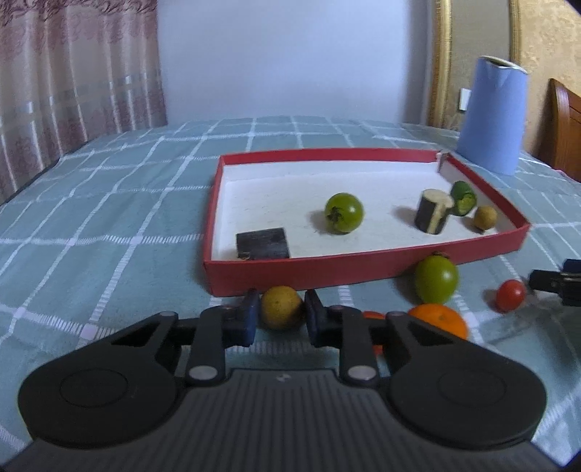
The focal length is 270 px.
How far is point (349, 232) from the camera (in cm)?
22.6
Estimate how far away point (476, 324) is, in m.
0.149
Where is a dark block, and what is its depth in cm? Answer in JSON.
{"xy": [262, 243], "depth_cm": 17.1}
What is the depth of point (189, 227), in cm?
24.3
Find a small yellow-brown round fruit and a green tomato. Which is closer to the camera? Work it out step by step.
Small yellow-brown round fruit: pixel (281, 308), depth ≈ 14.6 cm
Green tomato: pixel (344, 212), depth ≈ 21.6 cm
Compare the depths: 14.6 < 21.6
Closer to the camera: small yellow-brown round fruit
